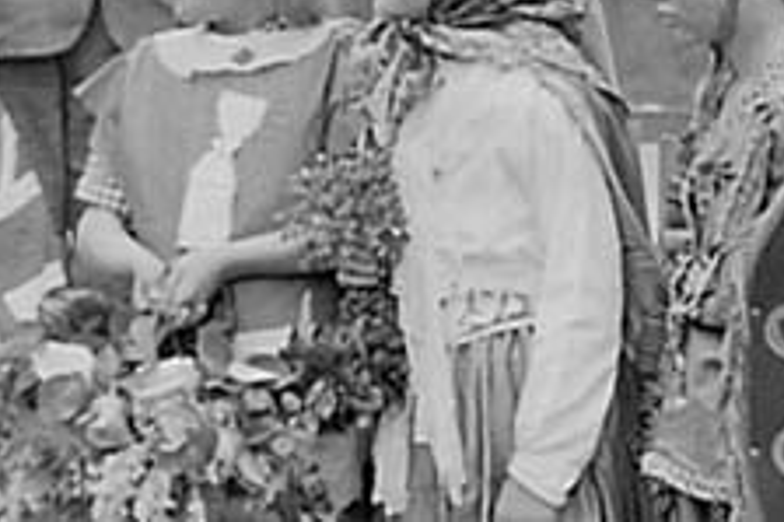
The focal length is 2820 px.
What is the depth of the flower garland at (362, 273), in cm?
353.1
